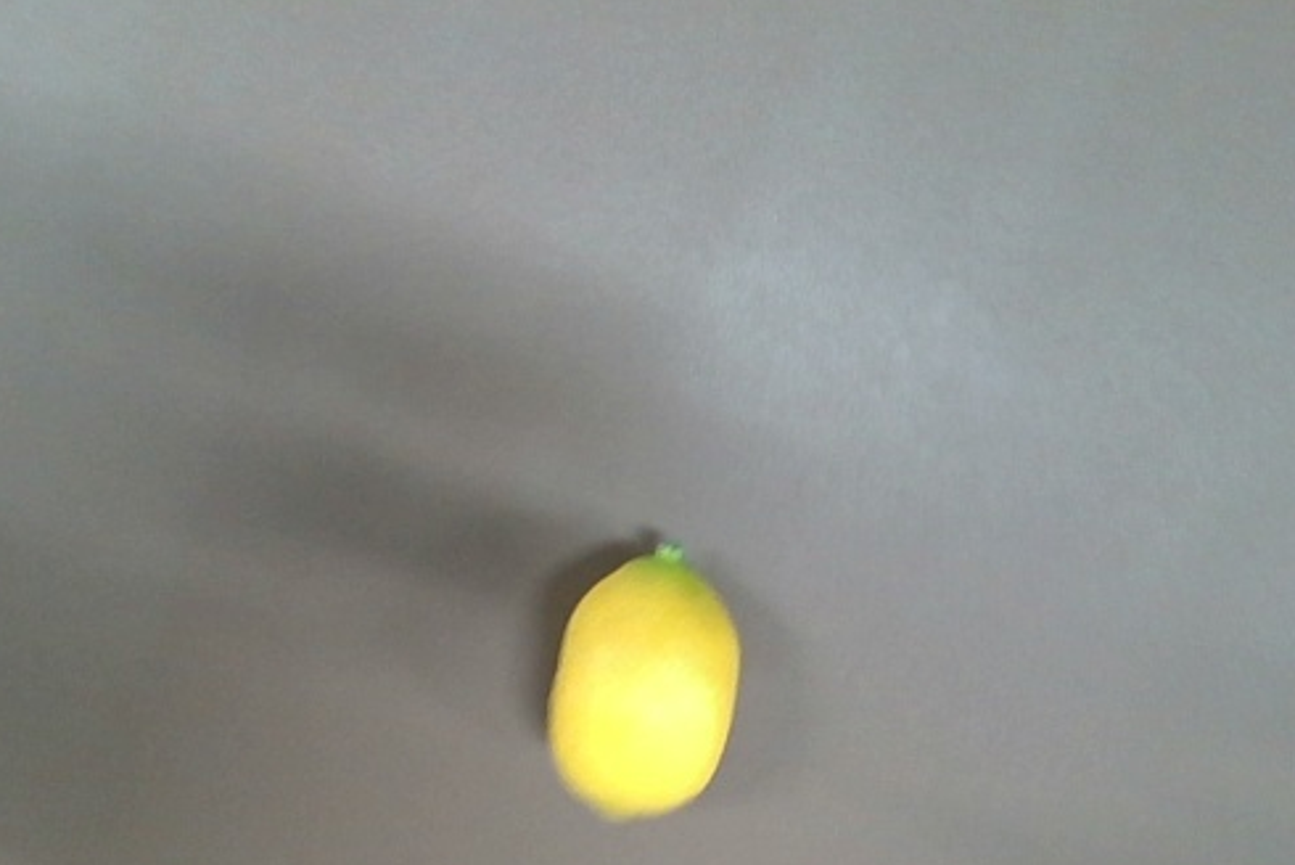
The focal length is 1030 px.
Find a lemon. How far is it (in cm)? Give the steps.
Position in the image: (646, 667)
Opposite edges: (619, 817), (673, 545)
Size in the image = √((673 - 619)² + (817 - 545)²) = 277 px
Physical size ≈ 9.1 cm
Distance = focal length × physical size / size in the image = 1030 × 9.1 / 277 = 33.8 cm
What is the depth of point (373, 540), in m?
0.366
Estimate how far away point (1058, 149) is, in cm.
32.4
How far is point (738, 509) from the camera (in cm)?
35.7
